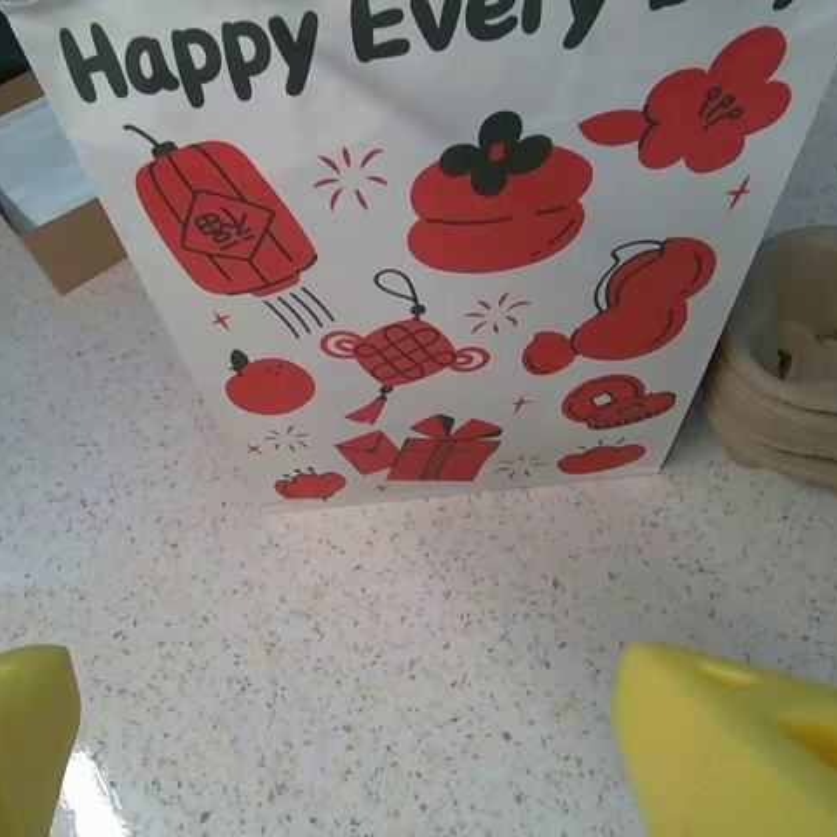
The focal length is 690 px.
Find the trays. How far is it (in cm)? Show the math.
Pixel: (802, 367)
Edge pixels: (797, 229), (797, 476)
Size in the image = 476 − 229 = 247 px
Real size ≈ 11.2 cm
Distance = focal length × real size / size in the image = 690 × 11.2 / 247 = 31.3 cm
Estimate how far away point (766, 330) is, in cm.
29.2
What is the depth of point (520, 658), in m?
0.31
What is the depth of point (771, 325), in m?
0.29
